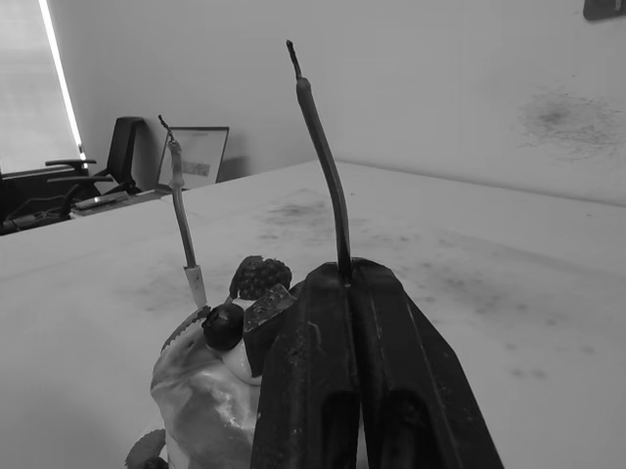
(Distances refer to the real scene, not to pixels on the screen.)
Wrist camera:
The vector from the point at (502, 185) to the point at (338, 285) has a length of 619 mm.
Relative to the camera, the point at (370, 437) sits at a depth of 63 mm.
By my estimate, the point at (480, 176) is 637 mm from the camera.
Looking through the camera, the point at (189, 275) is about 142 mm away.
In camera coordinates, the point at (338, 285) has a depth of 80 mm.
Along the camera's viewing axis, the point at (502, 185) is 614 mm out.
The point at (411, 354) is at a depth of 63 mm.
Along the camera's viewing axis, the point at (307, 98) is 85 mm out.
